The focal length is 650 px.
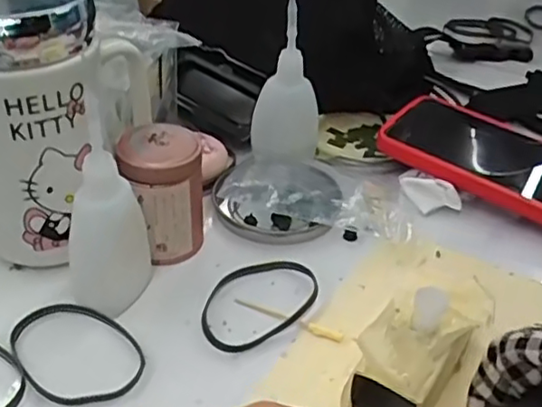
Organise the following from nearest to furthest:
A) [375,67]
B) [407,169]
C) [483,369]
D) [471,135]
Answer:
[483,369]
[407,169]
[375,67]
[471,135]

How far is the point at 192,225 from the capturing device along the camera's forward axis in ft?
1.164

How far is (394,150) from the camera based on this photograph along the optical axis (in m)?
0.425

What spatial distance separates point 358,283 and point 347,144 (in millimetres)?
151

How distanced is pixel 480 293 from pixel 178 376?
0.471 feet

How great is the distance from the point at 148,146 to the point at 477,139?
49.9 cm

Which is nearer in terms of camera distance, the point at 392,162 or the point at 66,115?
the point at 66,115

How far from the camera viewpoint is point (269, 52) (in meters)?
0.428

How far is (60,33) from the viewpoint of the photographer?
0.303 meters

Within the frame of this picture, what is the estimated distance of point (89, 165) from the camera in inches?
11.62

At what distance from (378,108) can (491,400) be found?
0.300m

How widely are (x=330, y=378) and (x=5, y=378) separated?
14.5cm

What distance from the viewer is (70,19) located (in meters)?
0.303

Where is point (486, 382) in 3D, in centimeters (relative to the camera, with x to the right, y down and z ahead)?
(7.9, 6.5, 23.7)

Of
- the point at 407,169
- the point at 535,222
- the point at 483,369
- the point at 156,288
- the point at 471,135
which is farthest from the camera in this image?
the point at 471,135

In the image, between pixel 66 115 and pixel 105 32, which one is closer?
pixel 66 115

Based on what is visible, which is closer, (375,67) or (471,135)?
(375,67)

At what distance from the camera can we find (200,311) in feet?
1.075

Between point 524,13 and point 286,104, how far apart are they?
0.460 meters

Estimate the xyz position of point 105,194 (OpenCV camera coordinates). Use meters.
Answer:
(-0.077, -0.004, 0.301)

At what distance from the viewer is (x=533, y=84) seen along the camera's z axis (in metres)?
0.524

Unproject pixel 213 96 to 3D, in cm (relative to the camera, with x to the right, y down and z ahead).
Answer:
(-4.5, -8.4, 50.9)

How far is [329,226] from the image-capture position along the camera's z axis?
0.373 meters
